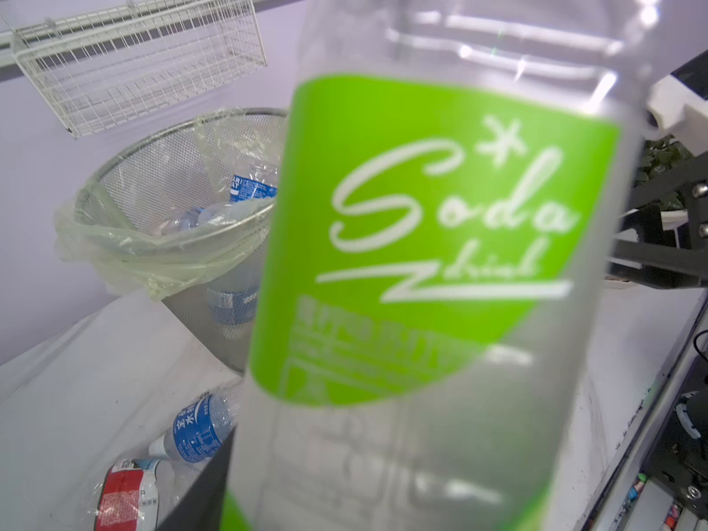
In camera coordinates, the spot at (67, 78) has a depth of 40.9 centimeters.
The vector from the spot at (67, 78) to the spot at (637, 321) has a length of 89.3 centimeters.
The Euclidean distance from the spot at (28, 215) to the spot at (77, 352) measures 22.9 centimeters.
